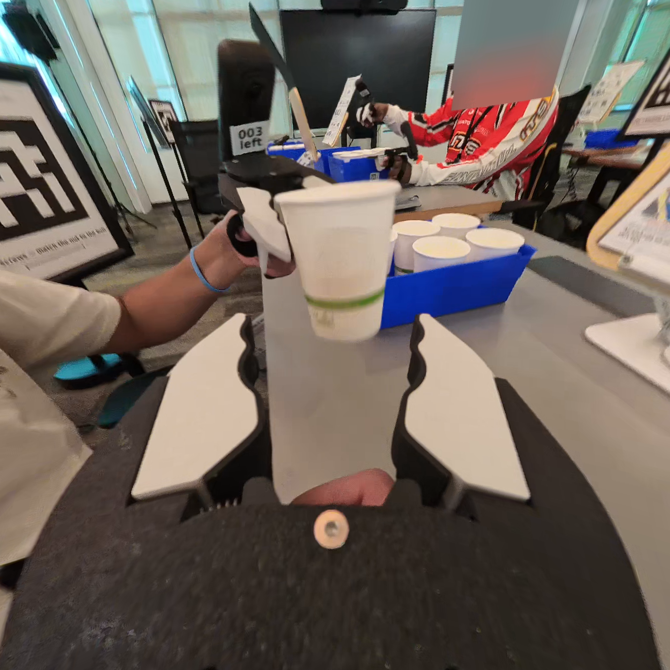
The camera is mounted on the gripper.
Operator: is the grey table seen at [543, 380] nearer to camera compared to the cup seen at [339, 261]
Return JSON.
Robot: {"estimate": false}
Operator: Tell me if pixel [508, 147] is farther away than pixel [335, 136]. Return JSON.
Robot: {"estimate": false}
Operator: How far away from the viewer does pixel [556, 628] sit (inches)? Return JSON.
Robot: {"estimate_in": 1.5}
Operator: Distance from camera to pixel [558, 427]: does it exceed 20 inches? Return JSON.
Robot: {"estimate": false}
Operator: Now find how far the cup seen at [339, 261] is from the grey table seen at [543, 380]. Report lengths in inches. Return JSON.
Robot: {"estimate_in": 13.6}
